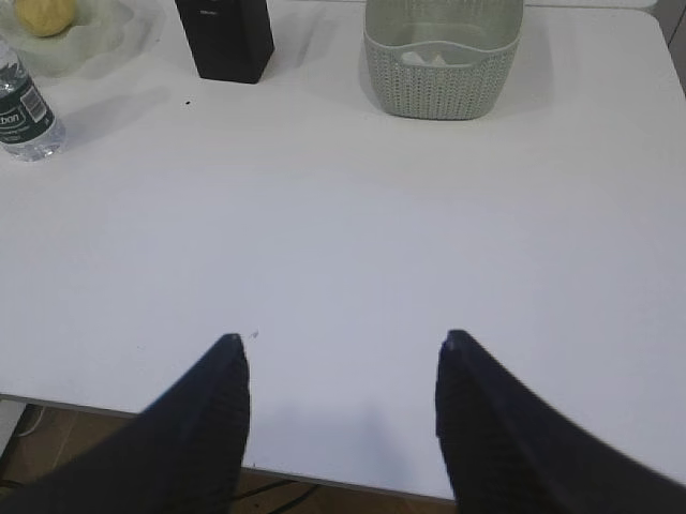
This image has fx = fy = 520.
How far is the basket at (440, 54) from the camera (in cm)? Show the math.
Physical size ≈ 13.5 cm
Edge pixels: (368, 59), (511, 59)
Apparent size = 511 - 368 = 143 px
Depth = focal length · physical size / apparent size = 520 · 13.5 / 143 = 49.1 cm
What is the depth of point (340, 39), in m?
0.66
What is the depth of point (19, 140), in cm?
53.1
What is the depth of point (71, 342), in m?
0.43
